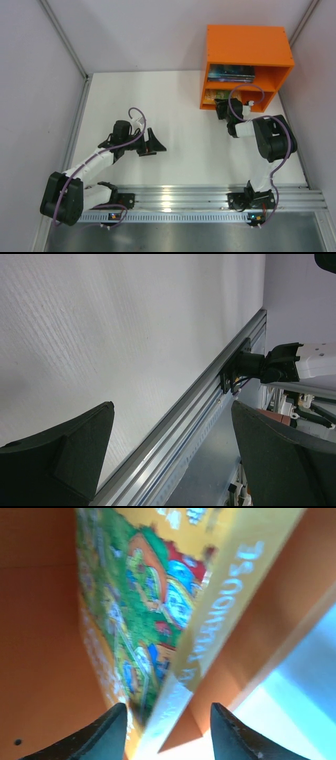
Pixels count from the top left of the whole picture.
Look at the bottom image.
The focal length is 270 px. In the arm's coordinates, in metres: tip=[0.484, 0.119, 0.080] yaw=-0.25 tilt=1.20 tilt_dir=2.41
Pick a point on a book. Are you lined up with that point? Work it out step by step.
Book: pixel (154, 606)
Going straight down, the gripper lands at: (168, 708)
Gap right in the image ~ 0.013 m (measured in the arm's xy plane; from this camera angle, the point appears left of the landing spot)
Gap up in the image ~ 0.058 m
Image right, in the arm's axes = (cos(yaw), sin(yaw)) = (cos(-0.25), sin(-0.25)) = (0.969, -0.247)
Image up, in the arm's axes = (-sin(yaw), cos(yaw)) = (0.247, 0.969)
Move = gap right * image right + gap up * image up = 0.013 * (0.969, -0.247) + 0.058 * (0.247, 0.969) = (0.027, 0.053) m
New position = tip + move = (0.484, 0.119) + (0.027, 0.053) = (0.511, 0.172) m
Length of the move = sqrt(0.027**2 + 0.053**2) = 0.059 m
Lined up (within 0.02 m)? 0.059 >= 0.02, so no
